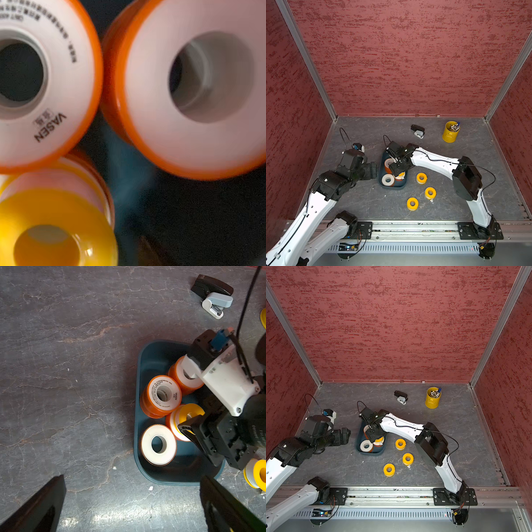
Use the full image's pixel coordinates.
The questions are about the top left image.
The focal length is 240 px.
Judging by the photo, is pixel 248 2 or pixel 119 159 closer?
pixel 248 2

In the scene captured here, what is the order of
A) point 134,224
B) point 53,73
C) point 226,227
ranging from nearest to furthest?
point 53,73 < point 226,227 < point 134,224

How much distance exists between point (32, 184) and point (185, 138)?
2.37 inches

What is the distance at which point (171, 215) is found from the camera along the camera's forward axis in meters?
0.137

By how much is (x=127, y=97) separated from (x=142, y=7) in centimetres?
2.9

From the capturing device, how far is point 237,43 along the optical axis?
10.2cm

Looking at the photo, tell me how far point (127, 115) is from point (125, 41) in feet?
0.080

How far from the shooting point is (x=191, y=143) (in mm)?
104

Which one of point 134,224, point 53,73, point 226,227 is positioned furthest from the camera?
point 134,224

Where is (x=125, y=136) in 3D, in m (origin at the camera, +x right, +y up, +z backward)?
(-0.004, -0.001, -0.103)

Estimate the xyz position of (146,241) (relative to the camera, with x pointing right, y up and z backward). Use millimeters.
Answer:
(3, -36, -99)

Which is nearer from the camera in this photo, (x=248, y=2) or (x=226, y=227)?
(x=248, y=2)

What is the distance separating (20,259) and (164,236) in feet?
0.225

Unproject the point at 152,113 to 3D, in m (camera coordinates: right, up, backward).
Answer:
(0.006, 0.007, -0.097)

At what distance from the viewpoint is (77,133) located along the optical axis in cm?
9.0

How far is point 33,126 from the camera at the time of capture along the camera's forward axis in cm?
8.5

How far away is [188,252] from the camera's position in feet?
0.398

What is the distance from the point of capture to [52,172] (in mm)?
103

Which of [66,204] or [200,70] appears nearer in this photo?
[66,204]

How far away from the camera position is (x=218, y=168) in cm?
10.8

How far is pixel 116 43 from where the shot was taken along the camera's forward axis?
0.297 feet

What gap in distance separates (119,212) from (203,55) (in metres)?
0.090

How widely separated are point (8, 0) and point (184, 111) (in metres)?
0.076
